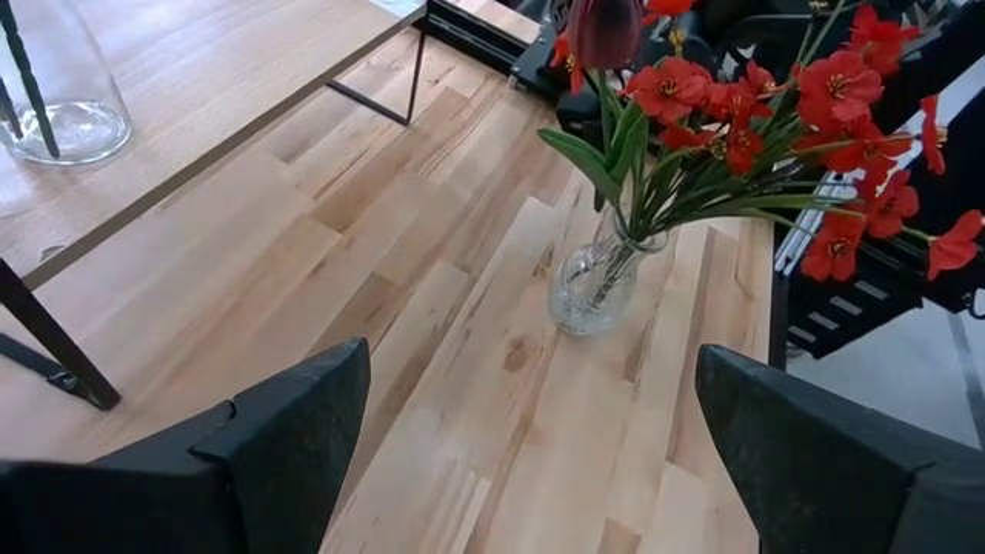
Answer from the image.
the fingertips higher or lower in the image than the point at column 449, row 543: Higher.
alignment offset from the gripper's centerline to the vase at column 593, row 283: Right by 75 mm, then down by 98 mm.
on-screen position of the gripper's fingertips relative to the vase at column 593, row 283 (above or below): Below.
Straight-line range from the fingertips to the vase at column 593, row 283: 341 mm.
